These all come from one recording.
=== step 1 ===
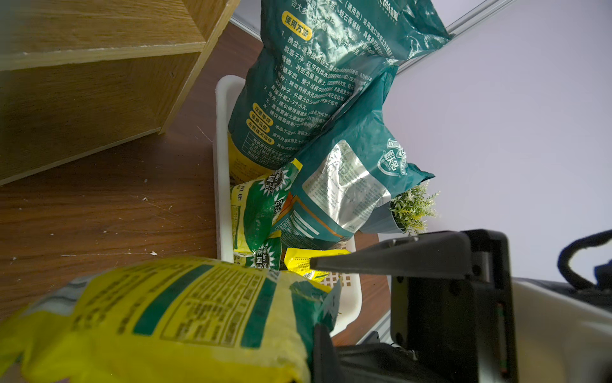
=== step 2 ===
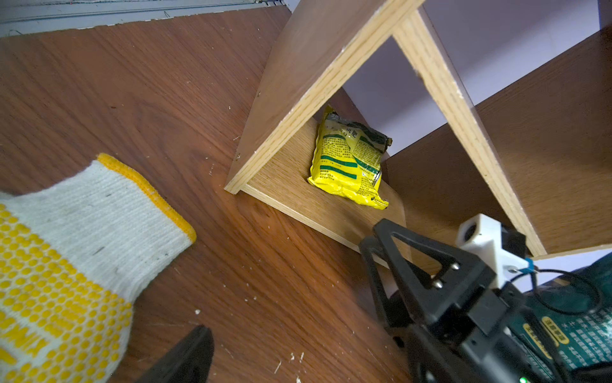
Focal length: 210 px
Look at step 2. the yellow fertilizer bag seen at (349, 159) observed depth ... 266 mm
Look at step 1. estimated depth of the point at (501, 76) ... 591 mm
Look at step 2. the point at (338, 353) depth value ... 221 mm
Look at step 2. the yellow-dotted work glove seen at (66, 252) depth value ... 115 mm
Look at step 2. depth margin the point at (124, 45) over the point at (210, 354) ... 101 mm
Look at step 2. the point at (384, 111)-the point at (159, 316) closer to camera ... The point at (159, 316)
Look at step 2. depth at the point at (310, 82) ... 122 mm
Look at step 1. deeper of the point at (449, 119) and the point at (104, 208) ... The point at (449, 119)
